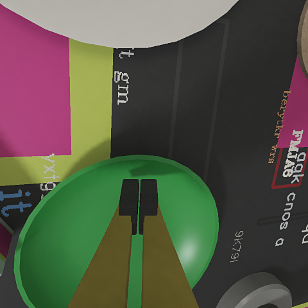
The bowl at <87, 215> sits 18 cm from the camera.
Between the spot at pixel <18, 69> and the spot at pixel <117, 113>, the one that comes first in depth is the spot at pixel <18, 69>.
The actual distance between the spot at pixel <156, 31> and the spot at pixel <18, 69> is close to 8 cm.
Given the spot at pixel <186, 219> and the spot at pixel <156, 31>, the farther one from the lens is the spot at pixel <186, 219>.
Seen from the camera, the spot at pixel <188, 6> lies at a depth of 15 cm.
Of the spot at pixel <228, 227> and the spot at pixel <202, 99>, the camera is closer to the spot at pixel <202, 99>.
